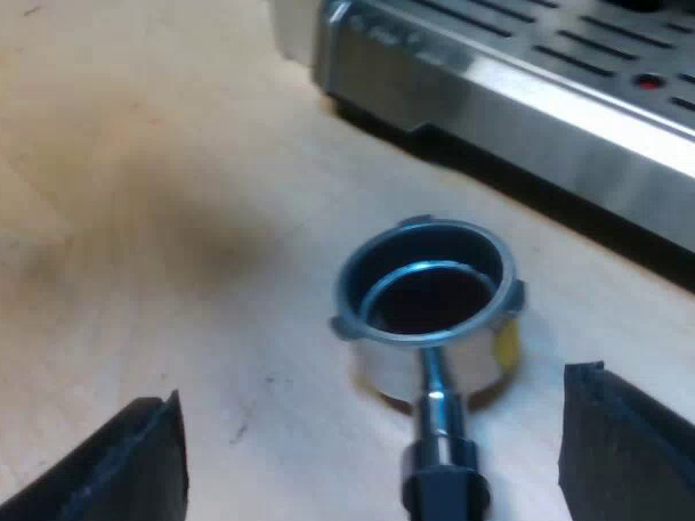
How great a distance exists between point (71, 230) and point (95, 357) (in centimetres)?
8.0

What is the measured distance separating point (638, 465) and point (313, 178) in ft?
0.86

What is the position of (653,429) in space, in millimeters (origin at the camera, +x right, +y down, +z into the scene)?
(37, 20, 83)

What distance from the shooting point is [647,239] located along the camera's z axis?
0.28 m

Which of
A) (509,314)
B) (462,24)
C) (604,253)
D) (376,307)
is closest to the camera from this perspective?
(509,314)

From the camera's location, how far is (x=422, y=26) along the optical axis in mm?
308

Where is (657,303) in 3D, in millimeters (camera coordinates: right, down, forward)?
(116, 16, 260)

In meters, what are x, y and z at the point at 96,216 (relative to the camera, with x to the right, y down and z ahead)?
(-0.117, -0.021, 0.330)

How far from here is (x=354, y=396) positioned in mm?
245

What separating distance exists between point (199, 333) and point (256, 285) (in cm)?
3.1

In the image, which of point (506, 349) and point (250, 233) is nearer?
point (506, 349)

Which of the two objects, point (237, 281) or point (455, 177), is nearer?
point (237, 281)

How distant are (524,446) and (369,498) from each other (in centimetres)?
5.3

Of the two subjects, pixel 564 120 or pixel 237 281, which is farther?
pixel 237 281

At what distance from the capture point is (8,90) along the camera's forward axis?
1.374 feet

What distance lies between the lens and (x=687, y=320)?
0.832 feet

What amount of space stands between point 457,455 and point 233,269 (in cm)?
13.6

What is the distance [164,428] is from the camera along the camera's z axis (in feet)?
0.32

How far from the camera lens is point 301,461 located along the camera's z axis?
0.752 ft

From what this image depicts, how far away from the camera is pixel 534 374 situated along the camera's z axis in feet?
0.80

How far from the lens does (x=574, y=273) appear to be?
27.5 centimetres

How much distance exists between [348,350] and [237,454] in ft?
0.18

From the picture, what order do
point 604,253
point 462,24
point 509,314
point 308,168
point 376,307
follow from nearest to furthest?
point 509,314 → point 376,307 → point 604,253 → point 462,24 → point 308,168
